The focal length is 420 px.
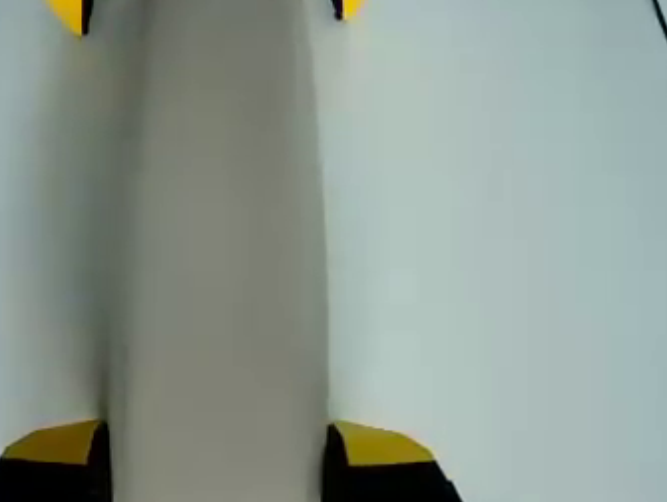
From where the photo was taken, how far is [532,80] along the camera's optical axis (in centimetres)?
18.0

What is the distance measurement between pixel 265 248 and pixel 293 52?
7.1cm

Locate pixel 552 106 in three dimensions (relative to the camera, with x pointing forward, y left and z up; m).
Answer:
(0.181, -0.113, 0.067)

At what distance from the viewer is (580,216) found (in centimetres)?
17.3

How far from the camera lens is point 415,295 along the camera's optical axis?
0.141m

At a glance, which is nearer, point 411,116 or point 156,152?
point 156,152

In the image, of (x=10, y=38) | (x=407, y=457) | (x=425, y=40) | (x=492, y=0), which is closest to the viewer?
(x=407, y=457)

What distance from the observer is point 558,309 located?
0.160 m

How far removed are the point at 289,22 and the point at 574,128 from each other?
0.489ft

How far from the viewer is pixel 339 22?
6.05 inches

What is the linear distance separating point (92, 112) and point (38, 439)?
0.106 metres

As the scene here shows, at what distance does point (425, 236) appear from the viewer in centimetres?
14.5

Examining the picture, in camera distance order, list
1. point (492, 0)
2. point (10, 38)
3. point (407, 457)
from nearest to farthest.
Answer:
1. point (407, 457)
2. point (10, 38)
3. point (492, 0)

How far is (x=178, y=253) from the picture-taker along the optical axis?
0.329 feet

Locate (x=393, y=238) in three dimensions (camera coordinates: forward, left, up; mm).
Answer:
(142, -20, 4)

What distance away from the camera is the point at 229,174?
110 millimetres

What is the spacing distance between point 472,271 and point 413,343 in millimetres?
35

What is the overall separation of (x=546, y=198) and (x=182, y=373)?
0.520 ft

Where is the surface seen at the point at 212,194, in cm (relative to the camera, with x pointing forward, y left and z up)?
(10.7, 3.2, 1.5)

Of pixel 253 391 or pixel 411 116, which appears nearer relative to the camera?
pixel 253 391

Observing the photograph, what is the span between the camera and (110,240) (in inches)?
4.53

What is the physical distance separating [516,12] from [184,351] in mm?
229

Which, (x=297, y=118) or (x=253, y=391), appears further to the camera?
(x=297, y=118)
